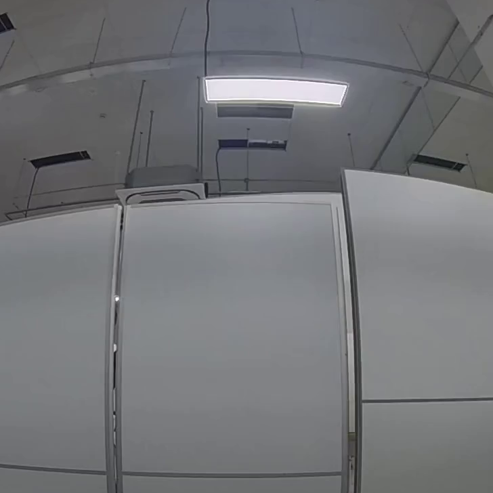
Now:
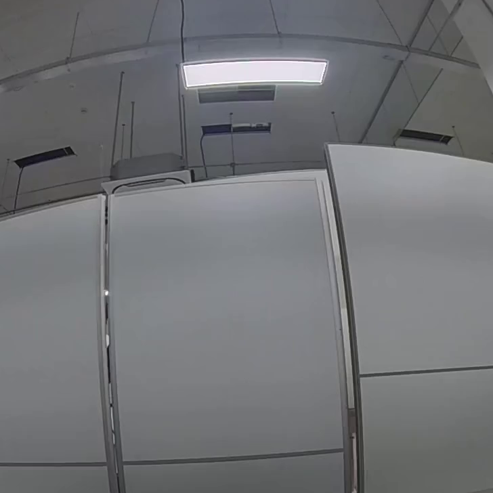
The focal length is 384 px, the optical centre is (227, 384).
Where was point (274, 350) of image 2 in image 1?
[279, 371]
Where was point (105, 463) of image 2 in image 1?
[104, 472]
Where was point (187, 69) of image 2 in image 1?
[209, 83]
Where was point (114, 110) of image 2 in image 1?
[132, 117]
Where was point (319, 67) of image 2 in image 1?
[339, 89]
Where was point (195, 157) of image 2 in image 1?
[210, 170]
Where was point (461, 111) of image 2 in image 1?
[476, 139]
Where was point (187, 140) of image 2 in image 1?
[204, 153]
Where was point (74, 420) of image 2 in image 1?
[76, 426]
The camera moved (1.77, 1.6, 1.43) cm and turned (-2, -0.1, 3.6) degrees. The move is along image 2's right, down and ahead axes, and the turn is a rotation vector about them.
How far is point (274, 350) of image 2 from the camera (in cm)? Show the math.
In image 1: (279, 371)
Lens distortion: small
Without the rotation = (279, 371) rotated by (2, 0.1, -3.6) degrees = (278, 354)
Shift in x = 278 − 274 = 4 px, too small to triangulate
Depth ≈ 157.7 cm
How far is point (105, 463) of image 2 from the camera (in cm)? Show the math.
In image 1: (104, 472)
Lens distortion: too large to triangulate
Depth ≈ 158.9 cm
